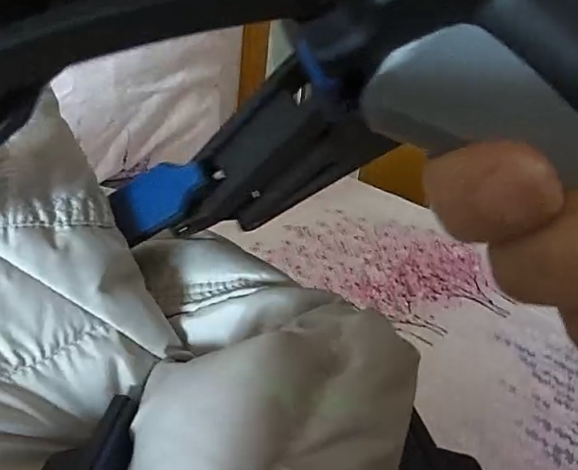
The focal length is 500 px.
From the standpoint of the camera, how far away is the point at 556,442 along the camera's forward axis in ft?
0.820

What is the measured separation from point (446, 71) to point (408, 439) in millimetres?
79

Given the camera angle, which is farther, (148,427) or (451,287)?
(451,287)

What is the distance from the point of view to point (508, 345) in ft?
1.091

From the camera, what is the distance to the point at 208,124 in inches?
22.48

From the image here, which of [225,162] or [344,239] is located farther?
[344,239]

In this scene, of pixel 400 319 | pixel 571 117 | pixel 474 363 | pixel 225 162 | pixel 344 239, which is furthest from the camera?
pixel 344 239

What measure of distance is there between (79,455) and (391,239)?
401 millimetres

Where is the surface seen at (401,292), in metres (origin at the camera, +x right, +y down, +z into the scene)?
(0.088, 0.043, 0.379)

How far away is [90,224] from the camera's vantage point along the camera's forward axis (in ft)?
0.388

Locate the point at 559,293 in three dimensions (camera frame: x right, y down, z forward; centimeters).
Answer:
(4.7, 0.9, 7.7)

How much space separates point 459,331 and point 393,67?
0.991ft

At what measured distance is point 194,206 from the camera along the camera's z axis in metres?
0.145

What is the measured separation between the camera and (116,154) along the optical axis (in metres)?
0.475

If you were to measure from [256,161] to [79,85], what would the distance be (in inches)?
13.82

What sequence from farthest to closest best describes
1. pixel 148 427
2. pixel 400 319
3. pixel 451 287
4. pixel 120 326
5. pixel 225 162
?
pixel 451 287
pixel 400 319
pixel 225 162
pixel 120 326
pixel 148 427

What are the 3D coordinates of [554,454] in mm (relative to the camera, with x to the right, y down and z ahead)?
(159, 124, 242)

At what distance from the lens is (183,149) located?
1.800 feet

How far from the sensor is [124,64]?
0.440 m

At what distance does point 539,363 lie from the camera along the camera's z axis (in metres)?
0.316

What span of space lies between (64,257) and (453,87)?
0.093 m

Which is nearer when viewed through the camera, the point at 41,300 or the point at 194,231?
the point at 41,300
